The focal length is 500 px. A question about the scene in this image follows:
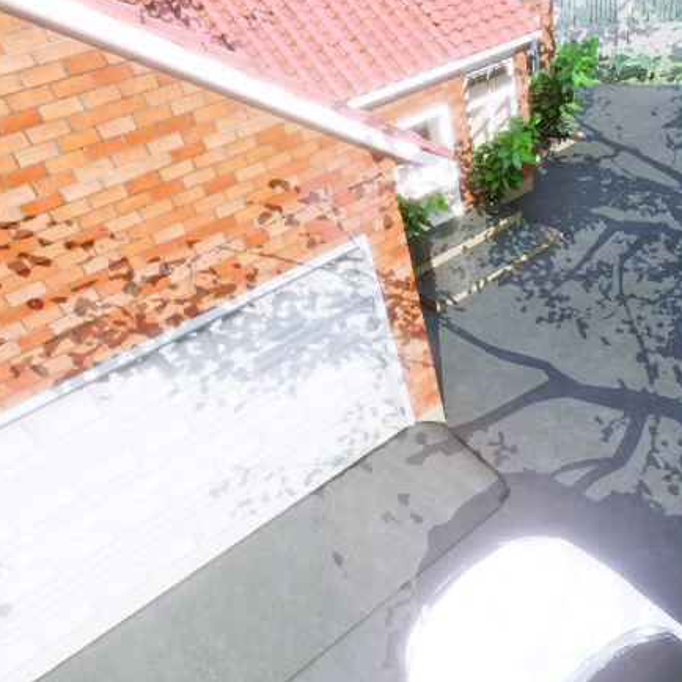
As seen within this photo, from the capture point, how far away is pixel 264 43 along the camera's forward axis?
26.0ft

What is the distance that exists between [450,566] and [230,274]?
3466mm

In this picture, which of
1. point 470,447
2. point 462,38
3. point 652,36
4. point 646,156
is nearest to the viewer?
point 470,447

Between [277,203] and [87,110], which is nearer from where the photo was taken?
[87,110]

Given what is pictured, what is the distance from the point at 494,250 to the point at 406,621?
6402 mm

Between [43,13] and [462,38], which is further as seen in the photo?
[462,38]

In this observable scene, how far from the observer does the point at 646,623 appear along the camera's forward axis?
3.38 metres

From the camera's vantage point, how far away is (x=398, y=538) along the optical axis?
17.3 ft

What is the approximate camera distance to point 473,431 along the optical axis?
6185 mm

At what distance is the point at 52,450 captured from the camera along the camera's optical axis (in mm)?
4244

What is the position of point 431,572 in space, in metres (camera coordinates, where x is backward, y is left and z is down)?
(-5.03, -0.89, 2.21)

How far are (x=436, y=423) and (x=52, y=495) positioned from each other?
13.0 feet

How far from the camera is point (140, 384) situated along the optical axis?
435 centimetres

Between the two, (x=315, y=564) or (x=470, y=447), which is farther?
(x=470, y=447)

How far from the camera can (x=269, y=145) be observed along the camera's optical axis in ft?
12.6

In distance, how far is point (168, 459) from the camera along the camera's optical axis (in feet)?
15.8

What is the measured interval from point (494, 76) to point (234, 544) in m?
9.16

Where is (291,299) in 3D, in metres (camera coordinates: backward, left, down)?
(-4.69, 0.44, -0.40)

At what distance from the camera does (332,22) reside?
814cm

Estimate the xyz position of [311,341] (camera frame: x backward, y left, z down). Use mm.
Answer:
(-5008, 271, -12)

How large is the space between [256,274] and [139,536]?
274 cm

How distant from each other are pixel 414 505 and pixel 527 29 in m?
8.71

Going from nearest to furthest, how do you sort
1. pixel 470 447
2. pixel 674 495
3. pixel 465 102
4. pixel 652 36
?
pixel 674 495
pixel 470 447
pixel 465 102
pixel 652 36
